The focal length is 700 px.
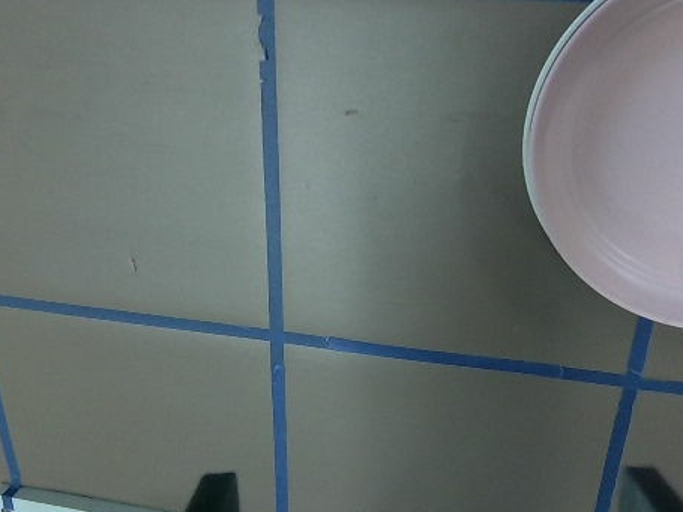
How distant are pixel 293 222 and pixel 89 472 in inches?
12.17

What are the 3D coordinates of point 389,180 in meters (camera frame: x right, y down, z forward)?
(0.030, -0.046, 0.428)

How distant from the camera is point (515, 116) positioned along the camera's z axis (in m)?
0.394

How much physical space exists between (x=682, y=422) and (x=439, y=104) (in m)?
0.268

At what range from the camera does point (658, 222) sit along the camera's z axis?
1.296 feet

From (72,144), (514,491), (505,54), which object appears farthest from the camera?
(514,491)

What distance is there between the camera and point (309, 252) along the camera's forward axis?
46.2cm

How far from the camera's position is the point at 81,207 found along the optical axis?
0.485 metres

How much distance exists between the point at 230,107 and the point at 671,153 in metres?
0.258

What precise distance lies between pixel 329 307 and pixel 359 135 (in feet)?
0.406

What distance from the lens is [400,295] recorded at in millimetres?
462

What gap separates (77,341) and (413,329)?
0.259m

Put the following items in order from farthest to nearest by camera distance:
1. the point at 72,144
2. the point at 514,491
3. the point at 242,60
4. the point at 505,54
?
the point at 514,491 > the point at 72,144 > the point at 242,60 > the point at 505,54

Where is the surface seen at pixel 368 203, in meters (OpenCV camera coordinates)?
(0.017, -0.033, 0.438)

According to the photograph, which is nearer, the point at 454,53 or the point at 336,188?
the point at 454,53

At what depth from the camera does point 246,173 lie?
44.6cm

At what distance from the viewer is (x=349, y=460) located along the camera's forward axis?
0.533 metres

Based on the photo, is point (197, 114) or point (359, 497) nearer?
point (197, 114)

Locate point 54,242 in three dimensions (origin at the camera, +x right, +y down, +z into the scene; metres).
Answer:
(-0.203, -0.010, 0.503)

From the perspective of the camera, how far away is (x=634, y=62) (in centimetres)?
35.9

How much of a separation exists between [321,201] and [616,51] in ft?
0.633

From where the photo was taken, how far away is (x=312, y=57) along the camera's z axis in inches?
15.93

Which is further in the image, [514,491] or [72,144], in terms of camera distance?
[514,491]
